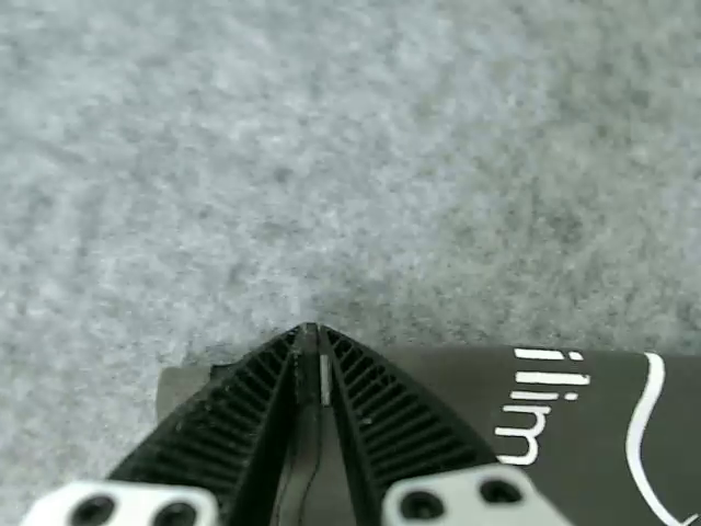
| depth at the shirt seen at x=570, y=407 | 123 millimetres |
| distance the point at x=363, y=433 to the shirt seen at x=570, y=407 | 63 millimetres |
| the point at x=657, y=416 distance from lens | 124 millimetres |
